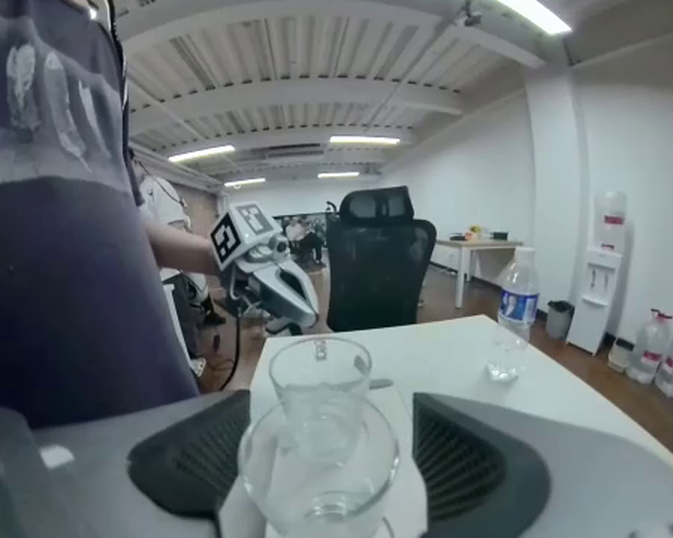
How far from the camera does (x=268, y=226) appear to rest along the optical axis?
31.5cm

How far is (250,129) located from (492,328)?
4617mm

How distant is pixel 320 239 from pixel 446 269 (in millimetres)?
2302

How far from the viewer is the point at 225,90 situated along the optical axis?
7.696 ft

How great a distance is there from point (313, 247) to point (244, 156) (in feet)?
8.024

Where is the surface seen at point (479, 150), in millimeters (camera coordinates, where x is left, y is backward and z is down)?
(-1956, -2645, -1654)

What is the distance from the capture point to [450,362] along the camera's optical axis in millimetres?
397

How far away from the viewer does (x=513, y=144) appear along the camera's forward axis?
2.108 metres

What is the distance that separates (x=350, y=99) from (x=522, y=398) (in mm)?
3317

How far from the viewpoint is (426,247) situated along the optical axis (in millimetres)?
898

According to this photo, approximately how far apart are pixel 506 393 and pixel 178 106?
3.967m

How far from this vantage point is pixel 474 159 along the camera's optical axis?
2.755 meters

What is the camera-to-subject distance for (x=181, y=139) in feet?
11.095

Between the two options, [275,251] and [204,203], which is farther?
[204,203]

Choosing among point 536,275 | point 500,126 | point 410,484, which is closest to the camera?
point 410,484

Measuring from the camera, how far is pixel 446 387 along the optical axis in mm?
332

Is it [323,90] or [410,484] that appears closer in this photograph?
[410,484]

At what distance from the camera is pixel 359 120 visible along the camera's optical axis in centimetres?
367.7

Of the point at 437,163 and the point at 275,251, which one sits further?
the point at 437,163

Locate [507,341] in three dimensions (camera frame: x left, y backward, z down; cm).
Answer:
(-29.2, -31.9, 11.9)

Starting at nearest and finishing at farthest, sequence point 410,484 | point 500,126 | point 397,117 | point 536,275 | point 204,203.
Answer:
point 410,484 → point 536,275 → point 500,126 → point 397,117 → point 204,203

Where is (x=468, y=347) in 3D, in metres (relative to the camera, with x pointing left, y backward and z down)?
(-0.290, -0.435, 0.168)

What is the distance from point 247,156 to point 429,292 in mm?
4309
